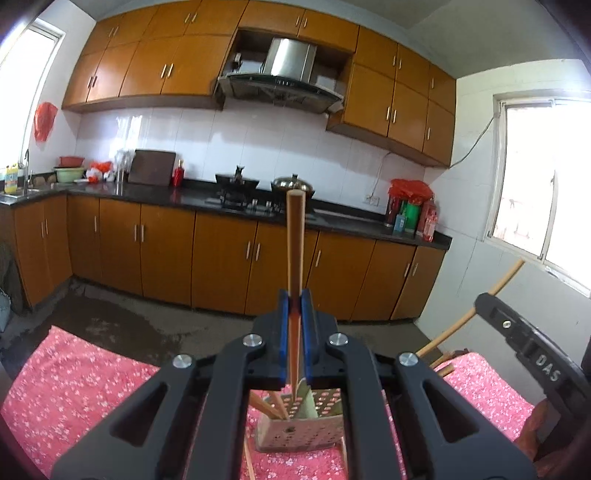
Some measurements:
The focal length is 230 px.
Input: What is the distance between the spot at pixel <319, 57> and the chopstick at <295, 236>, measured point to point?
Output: ~6.7 feet
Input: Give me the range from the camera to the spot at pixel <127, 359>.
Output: ~1.0 feet
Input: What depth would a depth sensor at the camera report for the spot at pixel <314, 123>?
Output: ~5.7 feet
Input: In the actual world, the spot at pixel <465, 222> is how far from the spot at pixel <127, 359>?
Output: ~6.9 feet
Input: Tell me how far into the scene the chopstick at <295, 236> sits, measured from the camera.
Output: ~0.3 feet
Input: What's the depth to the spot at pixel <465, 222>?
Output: ~4.8 feet
